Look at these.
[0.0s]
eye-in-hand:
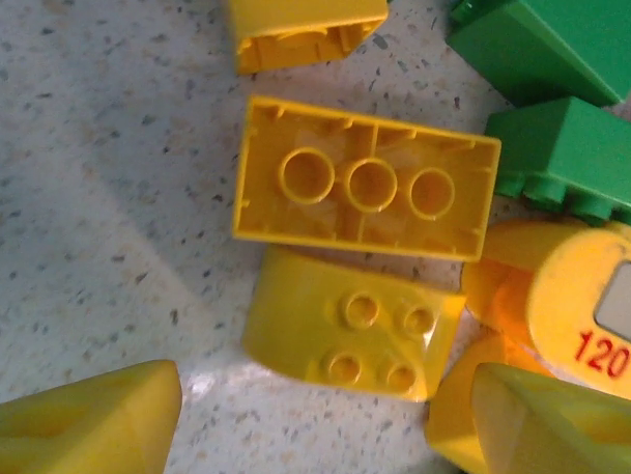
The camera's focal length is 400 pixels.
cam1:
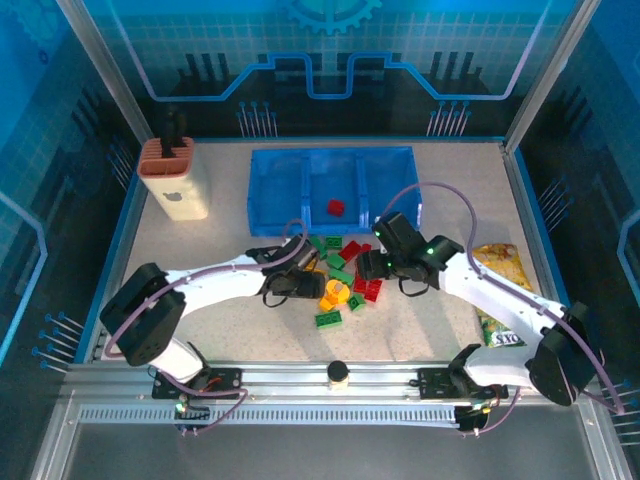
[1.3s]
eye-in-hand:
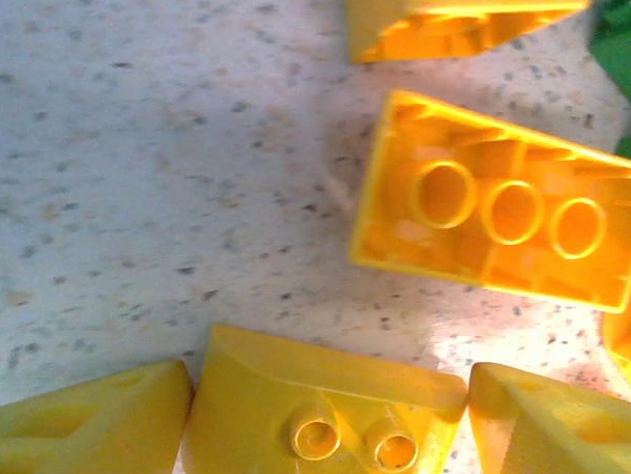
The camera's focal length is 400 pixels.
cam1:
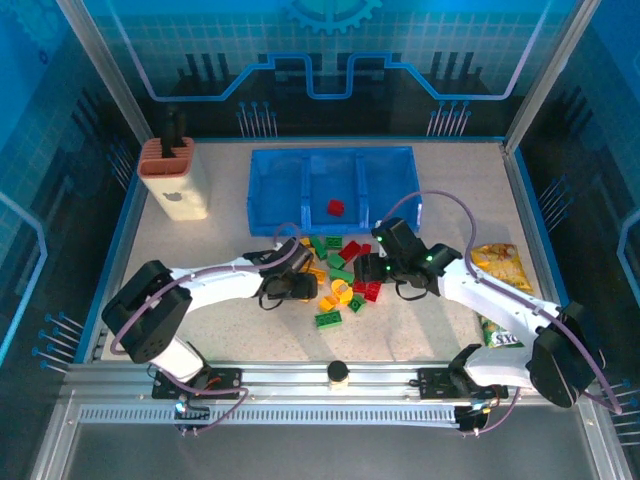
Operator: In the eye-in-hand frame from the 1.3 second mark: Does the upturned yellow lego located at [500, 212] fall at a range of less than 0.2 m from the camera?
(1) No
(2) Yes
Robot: 2
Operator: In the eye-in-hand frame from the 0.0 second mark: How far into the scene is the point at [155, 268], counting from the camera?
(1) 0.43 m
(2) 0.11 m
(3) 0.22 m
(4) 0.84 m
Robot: 2
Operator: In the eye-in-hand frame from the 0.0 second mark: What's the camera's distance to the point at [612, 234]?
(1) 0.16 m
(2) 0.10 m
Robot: 2
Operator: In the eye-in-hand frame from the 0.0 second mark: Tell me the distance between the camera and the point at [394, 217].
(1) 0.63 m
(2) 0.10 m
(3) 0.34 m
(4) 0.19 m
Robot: 2
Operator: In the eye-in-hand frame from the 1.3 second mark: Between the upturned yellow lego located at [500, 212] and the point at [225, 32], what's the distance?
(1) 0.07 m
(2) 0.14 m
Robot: 1
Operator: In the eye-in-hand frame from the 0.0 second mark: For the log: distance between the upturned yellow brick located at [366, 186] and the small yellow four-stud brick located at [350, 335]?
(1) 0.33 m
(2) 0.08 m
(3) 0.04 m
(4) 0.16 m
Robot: 3
